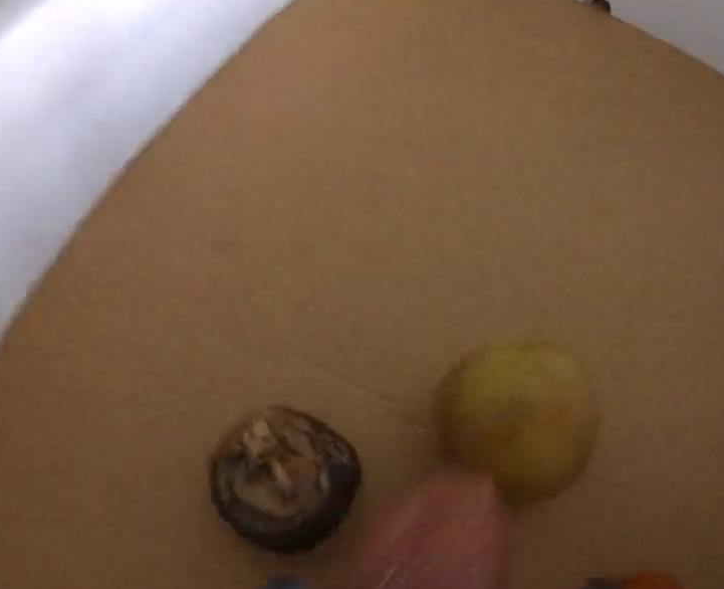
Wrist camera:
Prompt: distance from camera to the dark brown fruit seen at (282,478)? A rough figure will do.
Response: It's about 17cm away.

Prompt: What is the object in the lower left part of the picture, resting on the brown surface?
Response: A dark brown, shrivelled, roundish item, possibly a dried mushroom.

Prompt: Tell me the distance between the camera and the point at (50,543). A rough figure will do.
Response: It's 17cm away.

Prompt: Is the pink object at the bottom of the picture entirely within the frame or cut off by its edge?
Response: Cut off by the bottom edge.

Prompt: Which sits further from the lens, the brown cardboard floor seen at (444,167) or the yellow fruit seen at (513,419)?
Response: The brown cardboard floor is the farther one.

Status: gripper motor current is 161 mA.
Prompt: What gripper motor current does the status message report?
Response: 161 mA.

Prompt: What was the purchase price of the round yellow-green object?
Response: The price cannot be determined from the photo.

